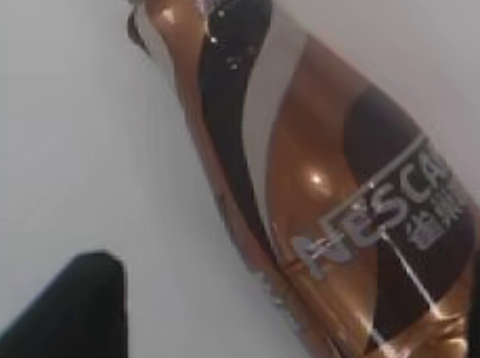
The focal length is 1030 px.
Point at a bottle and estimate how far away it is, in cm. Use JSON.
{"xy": [348, 214], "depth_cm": 24.2}
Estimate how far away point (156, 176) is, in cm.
29.5
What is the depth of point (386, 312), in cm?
24.2
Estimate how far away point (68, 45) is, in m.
0.295
